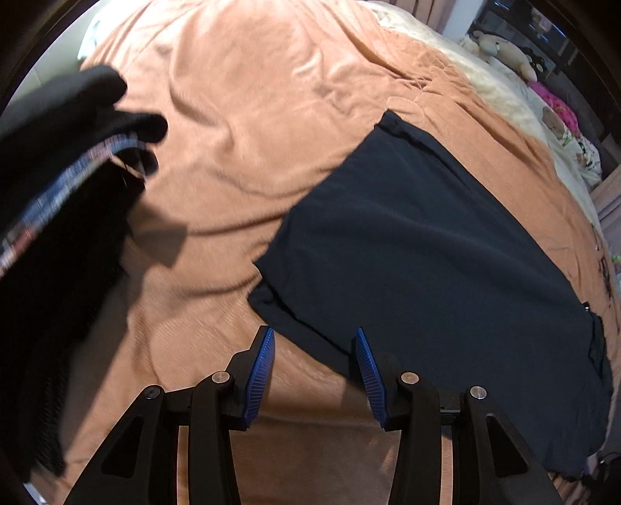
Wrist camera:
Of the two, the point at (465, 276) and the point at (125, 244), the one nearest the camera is the point at (125, 244).
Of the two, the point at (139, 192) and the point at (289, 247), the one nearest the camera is the point at (139, 192).
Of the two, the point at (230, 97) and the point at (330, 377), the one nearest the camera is the point at (330, 377).
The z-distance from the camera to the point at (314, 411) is 10.9 cm.
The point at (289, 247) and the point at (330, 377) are 7.9 cm apart.
